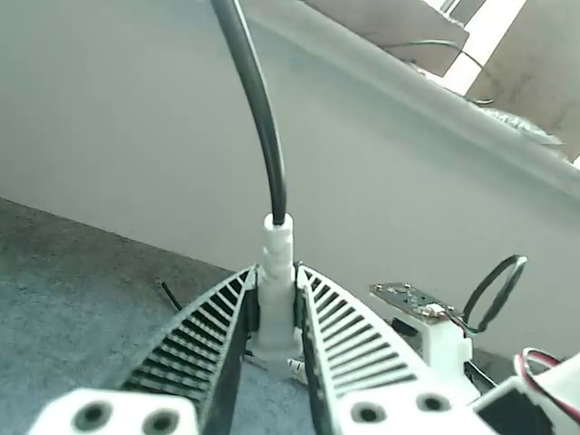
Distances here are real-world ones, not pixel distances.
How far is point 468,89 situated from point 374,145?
0.146 m

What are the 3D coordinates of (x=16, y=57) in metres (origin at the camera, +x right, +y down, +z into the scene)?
(-0.228, -0.134, 0.340)

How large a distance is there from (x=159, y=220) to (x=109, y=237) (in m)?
0.049

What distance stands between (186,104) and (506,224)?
1.277 feet

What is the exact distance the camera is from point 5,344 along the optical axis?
248 mm

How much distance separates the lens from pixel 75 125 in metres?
0.370

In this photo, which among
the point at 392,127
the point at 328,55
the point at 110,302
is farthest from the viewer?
the point at 392,127

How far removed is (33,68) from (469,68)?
0.441 metres

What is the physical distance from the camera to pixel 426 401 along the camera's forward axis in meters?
0.078

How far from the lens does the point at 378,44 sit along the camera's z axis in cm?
39.1

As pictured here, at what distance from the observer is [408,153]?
434 millimetres

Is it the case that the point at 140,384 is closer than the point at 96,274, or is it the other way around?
the point at 140,384

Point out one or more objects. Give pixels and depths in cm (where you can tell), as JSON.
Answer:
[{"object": "black cord", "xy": [258, 100]}, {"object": "white plug", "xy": [275, 236], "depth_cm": 11.9}]

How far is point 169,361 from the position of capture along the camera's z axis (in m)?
0.090

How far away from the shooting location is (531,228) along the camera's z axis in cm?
50.1

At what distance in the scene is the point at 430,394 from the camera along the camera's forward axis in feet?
0.255

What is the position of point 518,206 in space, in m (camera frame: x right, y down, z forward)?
(0.270, -0.015, 0.484)

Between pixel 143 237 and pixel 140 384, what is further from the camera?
pixel 143 237
